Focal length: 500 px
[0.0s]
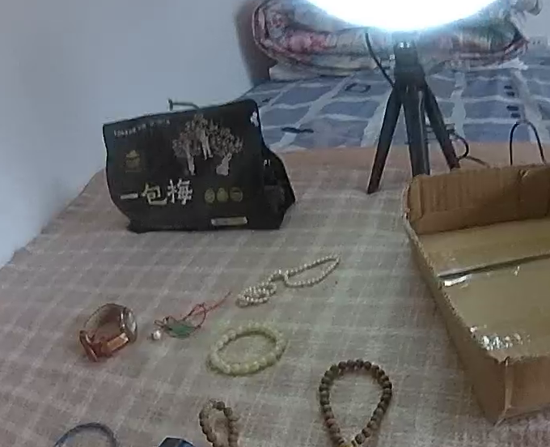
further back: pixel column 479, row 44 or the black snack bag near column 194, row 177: Pixel column 479, row 44
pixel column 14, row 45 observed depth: 27.0 inches
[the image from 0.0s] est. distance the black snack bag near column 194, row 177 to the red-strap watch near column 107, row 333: 8.9 inches
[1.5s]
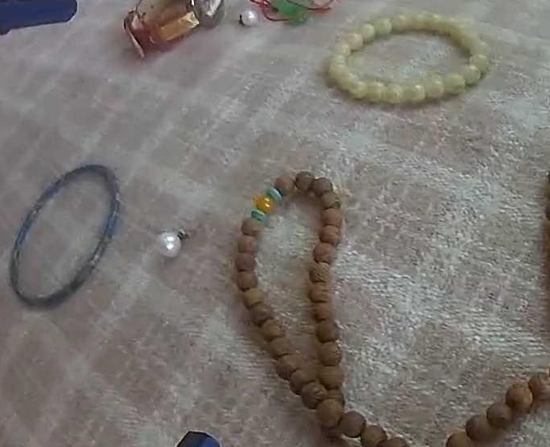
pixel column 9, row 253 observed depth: 9.1 inches
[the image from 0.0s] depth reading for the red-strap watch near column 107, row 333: 17.8 inches
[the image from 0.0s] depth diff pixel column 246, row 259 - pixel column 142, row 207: -4.5 inches
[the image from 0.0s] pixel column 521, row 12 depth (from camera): 42.9 inches
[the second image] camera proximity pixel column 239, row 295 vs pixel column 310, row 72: Pixel column 239, row 295
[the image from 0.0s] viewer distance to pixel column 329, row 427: 12.4 inches
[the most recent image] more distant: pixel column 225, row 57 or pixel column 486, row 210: Pixel column 225, row 57
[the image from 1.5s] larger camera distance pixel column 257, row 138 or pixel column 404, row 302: Pixel column 257, row 138
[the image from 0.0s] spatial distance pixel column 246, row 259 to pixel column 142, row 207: 7.7 inches
